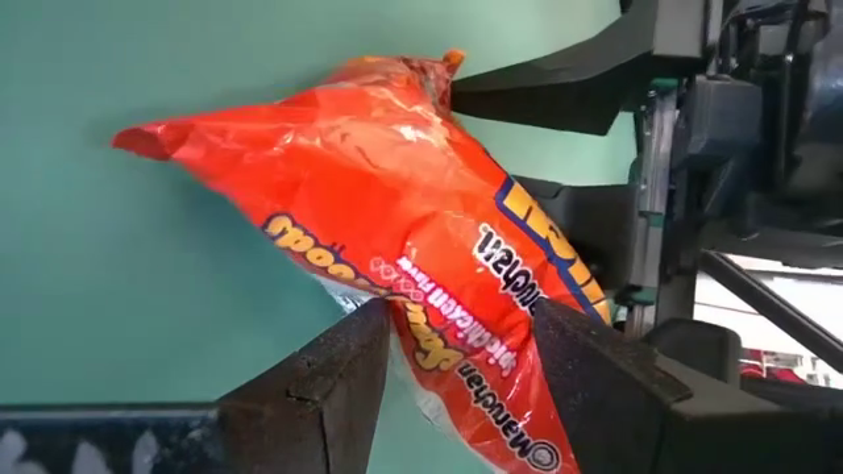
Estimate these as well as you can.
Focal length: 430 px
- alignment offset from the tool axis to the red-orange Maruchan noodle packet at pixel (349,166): Left by 2.7 cm, then up by 3.9 cm.
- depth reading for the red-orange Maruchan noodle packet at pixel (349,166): 9.3 cm.
